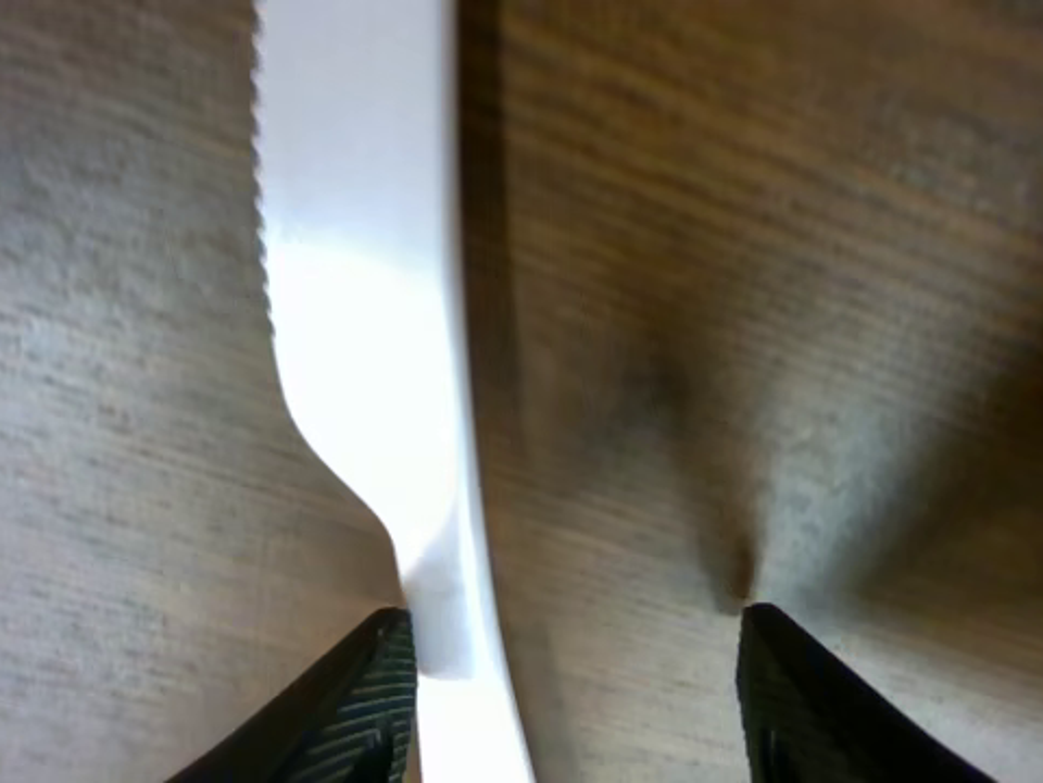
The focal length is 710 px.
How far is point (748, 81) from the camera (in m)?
0.065
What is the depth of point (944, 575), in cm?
9.5
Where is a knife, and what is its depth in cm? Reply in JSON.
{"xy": [374, 327], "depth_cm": 7.8}
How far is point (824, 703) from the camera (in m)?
0.066
